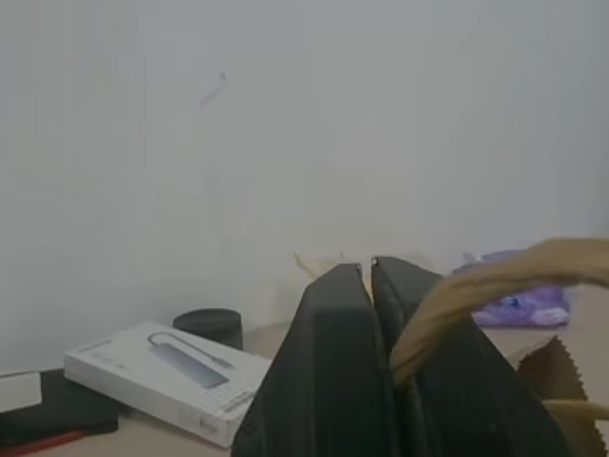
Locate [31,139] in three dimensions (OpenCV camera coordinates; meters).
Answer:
(-0.234, -0.076, 0.582)

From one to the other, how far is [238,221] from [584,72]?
1.674 ft

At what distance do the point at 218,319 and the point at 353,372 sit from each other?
57.1 centimetres

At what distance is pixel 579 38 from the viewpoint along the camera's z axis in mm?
865

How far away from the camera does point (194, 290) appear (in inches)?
26.33

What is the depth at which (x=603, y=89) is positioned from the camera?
89.3 cm

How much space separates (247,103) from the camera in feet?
2.202

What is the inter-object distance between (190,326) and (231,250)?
0.331 feet

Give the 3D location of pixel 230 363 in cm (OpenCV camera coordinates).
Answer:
(-5.9, 10.8, 53.5)

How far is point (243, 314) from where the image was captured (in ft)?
2.281

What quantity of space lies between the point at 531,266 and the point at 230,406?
17.13 inches

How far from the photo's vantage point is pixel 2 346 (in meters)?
0.594

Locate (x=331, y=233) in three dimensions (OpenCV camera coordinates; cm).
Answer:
(2.9, 0.6, 73.3)

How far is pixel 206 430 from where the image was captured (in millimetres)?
468

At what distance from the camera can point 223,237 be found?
676mm

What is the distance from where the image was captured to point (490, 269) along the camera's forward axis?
66 mm

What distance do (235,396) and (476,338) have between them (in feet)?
1.437

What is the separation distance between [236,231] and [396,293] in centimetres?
61.2
